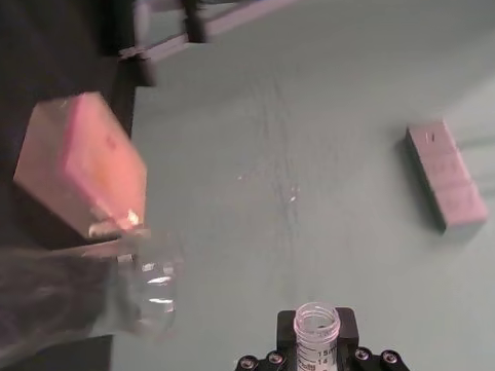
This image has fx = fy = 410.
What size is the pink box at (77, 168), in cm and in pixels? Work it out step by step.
Physical size ≈ 12.8 cm
Opposite edges: (36, 106), (118, 230)
Size in the image = √((118 − 36)² + (230 − 106)²) = 149 px
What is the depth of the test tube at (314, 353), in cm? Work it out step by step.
Physical size ≈ 1.4 cm
Opposite edges: (297, 353), (336, 353)
Size in the image = 336 − 297 = 39 px
Distance from the camera = focal length × physical size ÷ size in the image = 410 × 1.4 ÷ 39 = 14.7 cm
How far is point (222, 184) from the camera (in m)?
0.900
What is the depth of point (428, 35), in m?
1.094
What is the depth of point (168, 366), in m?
0.715
